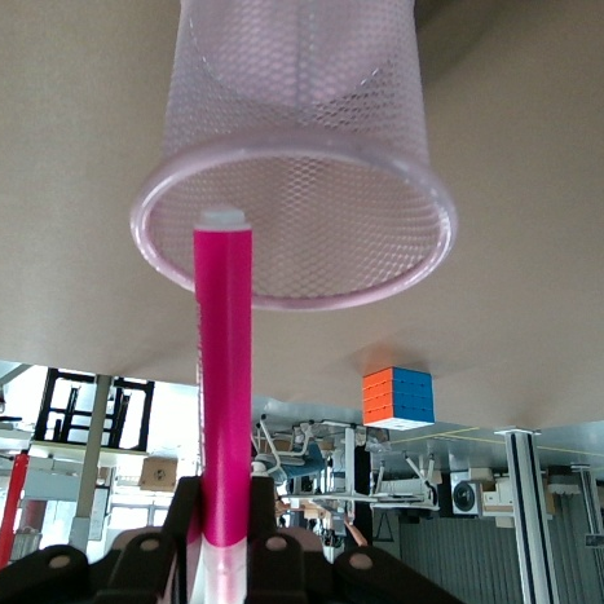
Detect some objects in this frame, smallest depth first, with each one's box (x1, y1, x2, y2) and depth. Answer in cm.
1. pink mesh pen holder: [132, 0, 455, 309], 10.7 cm
2. Rubik's cube: [362, 367, 435, 431], 56.1 cm

